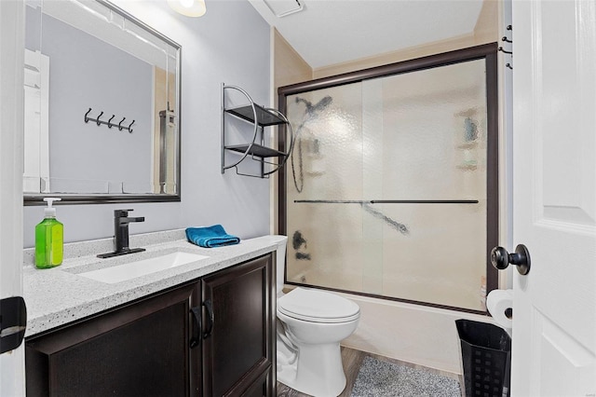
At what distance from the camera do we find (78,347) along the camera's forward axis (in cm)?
63

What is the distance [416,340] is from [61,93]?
7.83 ft

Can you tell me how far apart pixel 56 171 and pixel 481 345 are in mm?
2128

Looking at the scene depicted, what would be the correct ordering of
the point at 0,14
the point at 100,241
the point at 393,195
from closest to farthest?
the point at 0,14, the point at 100,241, the point at 393,195

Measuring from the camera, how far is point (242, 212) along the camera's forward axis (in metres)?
1.92

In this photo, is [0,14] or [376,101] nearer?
[0,14]

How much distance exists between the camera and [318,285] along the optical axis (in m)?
2.38

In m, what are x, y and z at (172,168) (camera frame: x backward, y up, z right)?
(-1.41, 0.15, -0.63)

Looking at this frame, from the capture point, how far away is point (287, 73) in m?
2.51

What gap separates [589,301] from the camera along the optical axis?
0.43m

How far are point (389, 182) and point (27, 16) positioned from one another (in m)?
2.11

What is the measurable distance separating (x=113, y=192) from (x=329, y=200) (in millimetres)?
1580

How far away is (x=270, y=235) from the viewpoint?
2211 mm

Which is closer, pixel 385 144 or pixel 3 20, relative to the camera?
pixel 3 20

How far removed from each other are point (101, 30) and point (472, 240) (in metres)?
2.34

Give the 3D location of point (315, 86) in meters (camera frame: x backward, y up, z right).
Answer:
(-2.26, 0.91, 0.14)

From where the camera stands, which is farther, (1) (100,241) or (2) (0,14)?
(1) (100,241)

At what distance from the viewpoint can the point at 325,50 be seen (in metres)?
2.66

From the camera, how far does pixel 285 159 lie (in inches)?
81.6

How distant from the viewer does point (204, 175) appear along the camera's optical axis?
161 centimetres

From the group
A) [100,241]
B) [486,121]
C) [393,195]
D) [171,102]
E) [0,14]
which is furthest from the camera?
[393,195]

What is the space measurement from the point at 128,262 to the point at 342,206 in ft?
5.29

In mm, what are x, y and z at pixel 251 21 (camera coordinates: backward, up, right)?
(-2037, 1291, -337)
